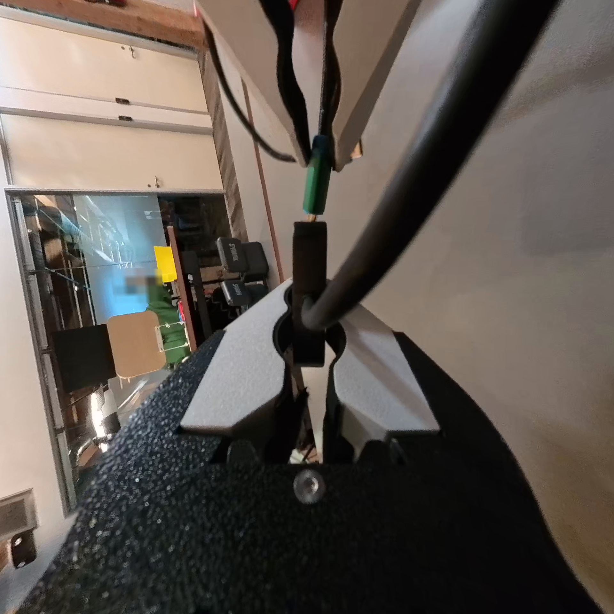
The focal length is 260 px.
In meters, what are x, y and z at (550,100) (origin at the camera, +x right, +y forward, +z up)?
(0.113, 0.119, 0.096)

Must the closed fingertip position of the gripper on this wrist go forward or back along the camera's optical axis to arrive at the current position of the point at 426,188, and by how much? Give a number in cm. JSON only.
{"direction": "back", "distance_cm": 11.4}

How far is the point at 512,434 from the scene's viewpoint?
159 mm

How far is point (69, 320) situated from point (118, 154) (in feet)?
7.414

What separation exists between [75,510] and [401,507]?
454.4 cm

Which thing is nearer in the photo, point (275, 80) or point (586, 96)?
point (275, 80)

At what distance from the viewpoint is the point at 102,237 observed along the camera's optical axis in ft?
10.830

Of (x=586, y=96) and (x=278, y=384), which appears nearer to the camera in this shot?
(x=278, y=384)

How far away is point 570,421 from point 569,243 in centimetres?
9.0

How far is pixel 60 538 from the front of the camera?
2792 millimetres

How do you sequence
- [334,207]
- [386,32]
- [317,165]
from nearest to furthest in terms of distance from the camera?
[386,32], [317,165], [334,207]

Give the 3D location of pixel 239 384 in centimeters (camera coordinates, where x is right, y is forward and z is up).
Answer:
(-2.0, 7.5, -2.2)

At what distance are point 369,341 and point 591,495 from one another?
0.152 meters

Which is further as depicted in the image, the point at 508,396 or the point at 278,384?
the point at 508,396

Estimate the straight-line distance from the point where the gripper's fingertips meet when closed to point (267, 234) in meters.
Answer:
0.368

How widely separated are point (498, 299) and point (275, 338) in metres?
0.140

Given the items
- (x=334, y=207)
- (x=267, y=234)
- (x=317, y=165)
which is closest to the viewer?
(x=317, y=165)

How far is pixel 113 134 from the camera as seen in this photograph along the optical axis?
3.447m

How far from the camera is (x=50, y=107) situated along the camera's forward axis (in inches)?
123.07

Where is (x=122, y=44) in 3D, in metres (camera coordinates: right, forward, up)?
(-2.561, 3.584, 3.647)

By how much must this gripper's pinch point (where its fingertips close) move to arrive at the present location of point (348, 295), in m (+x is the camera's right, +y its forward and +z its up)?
(0.009, -0.096, -0.013)

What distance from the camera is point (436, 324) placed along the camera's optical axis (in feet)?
0.635

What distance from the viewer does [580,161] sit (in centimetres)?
11.4

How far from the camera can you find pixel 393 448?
61 millimetres

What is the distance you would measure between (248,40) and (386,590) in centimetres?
13.3

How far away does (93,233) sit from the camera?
3.267 metres

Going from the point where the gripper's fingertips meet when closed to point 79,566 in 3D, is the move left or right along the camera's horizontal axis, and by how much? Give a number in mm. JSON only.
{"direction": "left", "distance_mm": 38}
